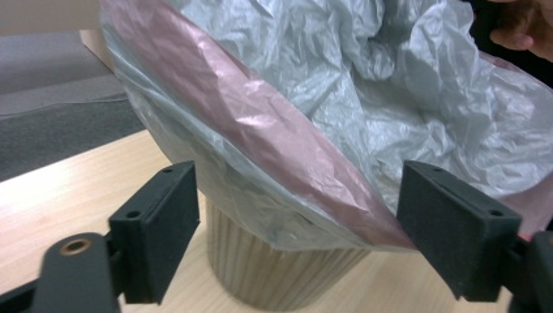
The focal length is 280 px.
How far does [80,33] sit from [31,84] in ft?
1.75

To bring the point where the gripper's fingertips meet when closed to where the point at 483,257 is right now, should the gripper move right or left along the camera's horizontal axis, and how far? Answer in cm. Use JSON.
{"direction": "right", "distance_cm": 3.9}

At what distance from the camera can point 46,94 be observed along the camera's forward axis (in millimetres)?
1403

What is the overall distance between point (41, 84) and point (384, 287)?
181.8 cm

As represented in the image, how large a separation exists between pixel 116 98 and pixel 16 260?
4.641ft

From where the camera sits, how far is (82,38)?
5.837 ft

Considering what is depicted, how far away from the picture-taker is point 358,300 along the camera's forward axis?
346 mm

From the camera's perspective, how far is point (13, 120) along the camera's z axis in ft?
4.04

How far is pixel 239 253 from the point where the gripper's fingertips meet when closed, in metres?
0.17

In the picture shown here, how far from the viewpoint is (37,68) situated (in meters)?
1.54

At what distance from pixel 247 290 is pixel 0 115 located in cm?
154.5

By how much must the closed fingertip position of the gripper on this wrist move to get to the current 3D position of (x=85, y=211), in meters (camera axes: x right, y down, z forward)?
(-0.246, 0.061, 0.233)

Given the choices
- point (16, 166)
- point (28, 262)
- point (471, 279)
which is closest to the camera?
point (471, 279)

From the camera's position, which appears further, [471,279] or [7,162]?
[7,162]

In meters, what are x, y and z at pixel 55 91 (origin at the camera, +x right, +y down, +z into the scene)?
(-1.127, -0.331, 1.431)

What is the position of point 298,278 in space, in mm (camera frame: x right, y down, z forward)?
(19, 109, 253)

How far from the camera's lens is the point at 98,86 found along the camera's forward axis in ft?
5.08

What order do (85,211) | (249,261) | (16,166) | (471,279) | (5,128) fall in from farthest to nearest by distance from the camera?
1. (5,128)
2. (16,166)
3. (85,211)
4. (249,261)
5. (471,279)

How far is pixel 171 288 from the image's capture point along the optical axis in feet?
1.01

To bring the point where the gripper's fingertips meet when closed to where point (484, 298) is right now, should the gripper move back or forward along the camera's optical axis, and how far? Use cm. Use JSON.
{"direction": "back", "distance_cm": 4.4}

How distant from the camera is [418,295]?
1.215ft

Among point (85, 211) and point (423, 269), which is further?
point (423, 269)

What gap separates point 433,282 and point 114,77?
71.98 inches

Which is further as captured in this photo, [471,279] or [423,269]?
[423,269]

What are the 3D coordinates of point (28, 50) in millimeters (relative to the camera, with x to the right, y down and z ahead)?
(-1451, -623, 1642)

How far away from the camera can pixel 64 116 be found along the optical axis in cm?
131.9

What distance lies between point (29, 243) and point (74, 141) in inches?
43.95
